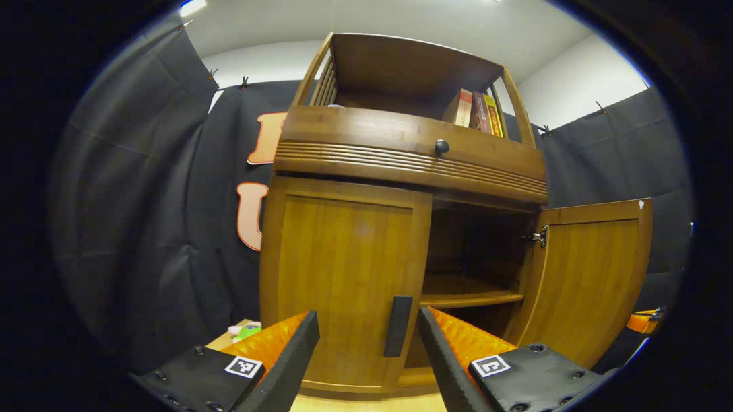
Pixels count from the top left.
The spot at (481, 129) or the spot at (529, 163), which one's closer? spot at (529, 163)
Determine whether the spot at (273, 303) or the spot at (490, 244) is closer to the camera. spot at (273, 303)
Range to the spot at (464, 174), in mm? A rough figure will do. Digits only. 358
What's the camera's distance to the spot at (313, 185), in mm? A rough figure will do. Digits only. 346
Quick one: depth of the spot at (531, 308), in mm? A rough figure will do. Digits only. 310
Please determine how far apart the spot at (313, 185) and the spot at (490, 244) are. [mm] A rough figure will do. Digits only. 524
